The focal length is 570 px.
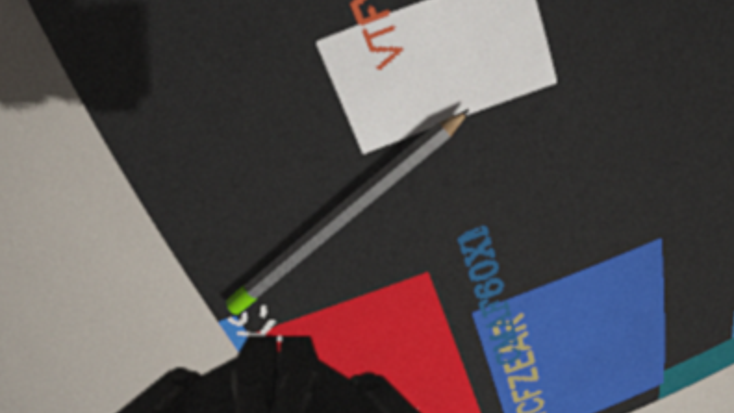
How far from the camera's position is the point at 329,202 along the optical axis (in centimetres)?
23.0

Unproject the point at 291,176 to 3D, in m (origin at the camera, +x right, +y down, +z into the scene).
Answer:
(-0.030, -0.012, 0.223)

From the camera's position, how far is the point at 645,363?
11.78 inches

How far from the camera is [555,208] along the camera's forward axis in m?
0.242

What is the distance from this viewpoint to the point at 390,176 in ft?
0.719

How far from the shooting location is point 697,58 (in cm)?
21.4

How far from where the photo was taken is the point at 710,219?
0.255m

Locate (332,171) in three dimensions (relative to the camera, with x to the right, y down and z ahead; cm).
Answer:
(-1.4, -1.4, 22.4)

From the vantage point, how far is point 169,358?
26.3 centimetres

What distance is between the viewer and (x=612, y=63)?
0.213m
